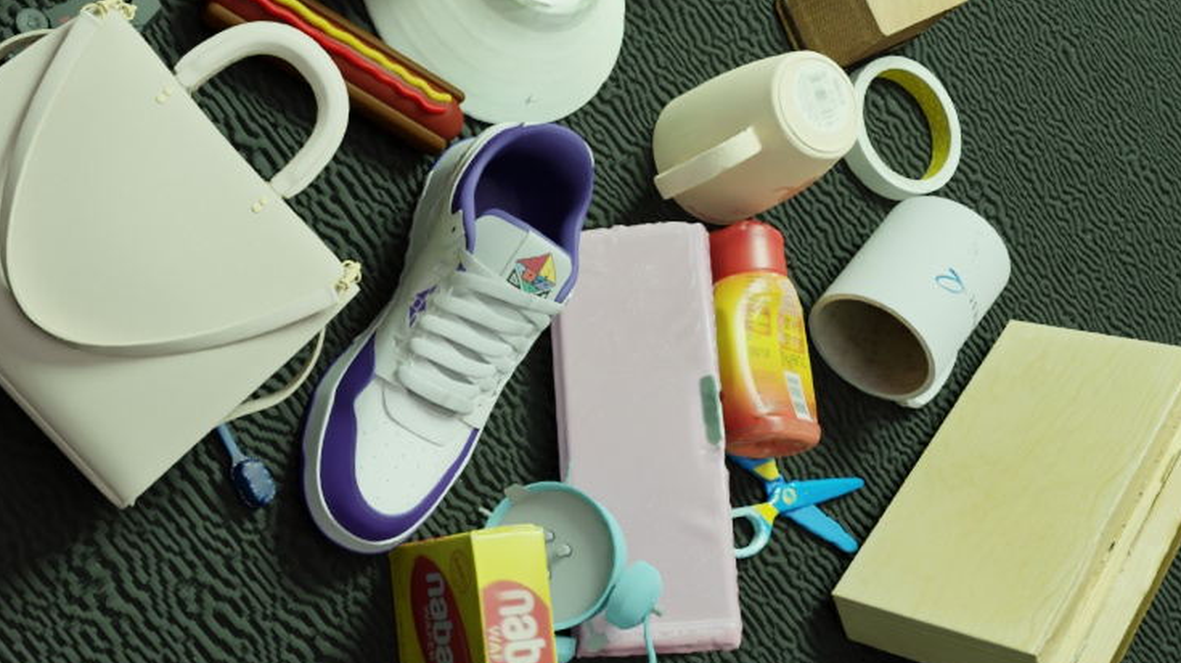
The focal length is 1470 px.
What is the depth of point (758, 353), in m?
0.83
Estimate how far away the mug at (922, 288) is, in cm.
90.9
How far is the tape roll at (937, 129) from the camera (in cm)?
96.8
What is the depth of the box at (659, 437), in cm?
81.6
